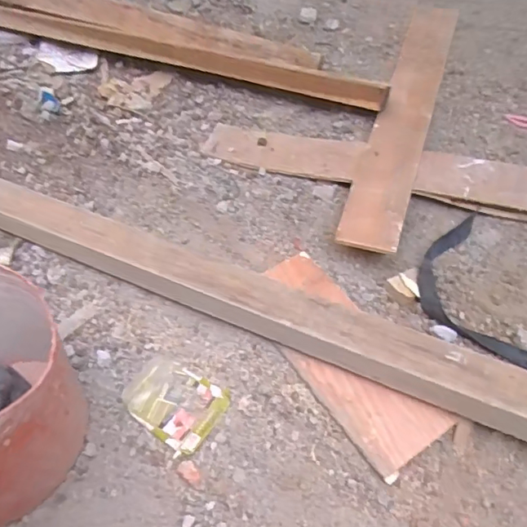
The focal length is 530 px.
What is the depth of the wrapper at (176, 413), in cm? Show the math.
Edge pixels: (135, 375), (208, 434)
Actual span ≈ 11.0 cm
Span in pixels = √((208 − 135)² + (434 − 375)²) = 94 px
Distance = focal length × actual span ÷ span in pixels = 530 × 11.0 ÷ 94 = 62.0 cm
